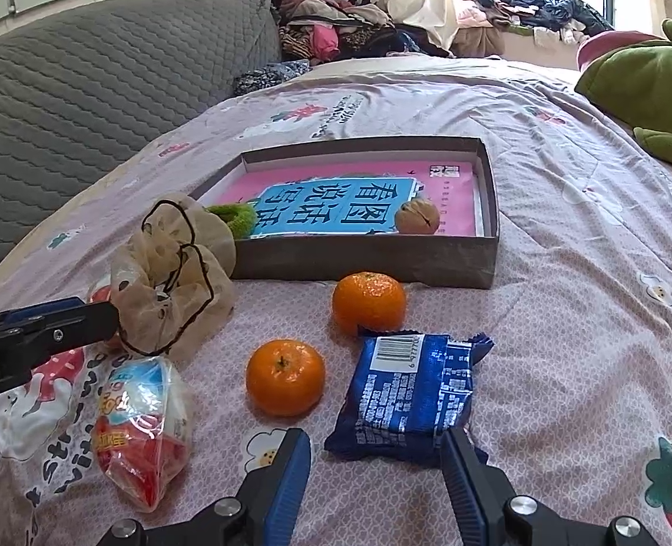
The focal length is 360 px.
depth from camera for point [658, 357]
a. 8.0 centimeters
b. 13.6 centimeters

b.

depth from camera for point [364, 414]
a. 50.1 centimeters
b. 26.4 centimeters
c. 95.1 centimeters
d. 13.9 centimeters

d.

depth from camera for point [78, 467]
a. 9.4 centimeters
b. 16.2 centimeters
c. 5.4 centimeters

b.

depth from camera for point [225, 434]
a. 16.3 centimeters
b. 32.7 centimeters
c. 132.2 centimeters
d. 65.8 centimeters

a.

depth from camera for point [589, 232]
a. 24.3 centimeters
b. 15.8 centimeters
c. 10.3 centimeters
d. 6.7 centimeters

a.

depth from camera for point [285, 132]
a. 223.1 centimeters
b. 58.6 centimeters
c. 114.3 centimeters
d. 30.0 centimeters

b.

